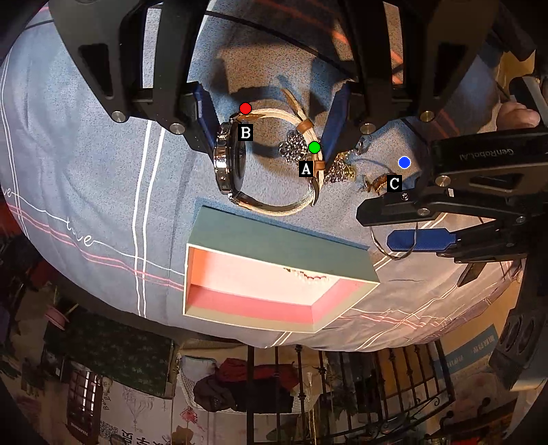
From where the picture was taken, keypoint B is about 134 mm away.
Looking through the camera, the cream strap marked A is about 102 mm away.
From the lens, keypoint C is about 160 mm away.
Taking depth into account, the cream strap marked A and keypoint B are 68 mm apart.
